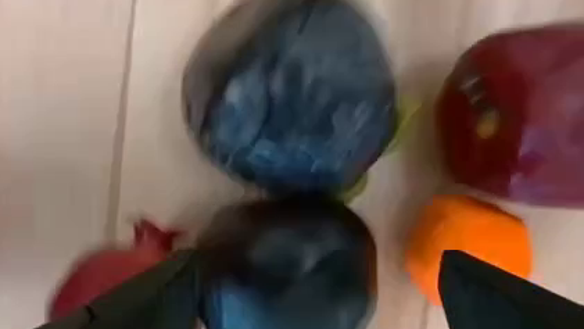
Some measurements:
How far off is the dark fruit at pixel (285, 279) from whoever took this picture? Report lengths in cm.
Answer:
It's roughly 11.6 centimetres from the lens.
Using the camera on my hand, how far up or down is the dark fruit at pixel (285, 279) from where I point? Report lengths in cm.
Answer:
0.6 centimetres down in the wrist view.
Which direction and how far sideways to align the fingertips with the dark fruit at pixel (285, 279)? Report lengths in cm.
Answer:
From here, 0.9 centimetres to the left.
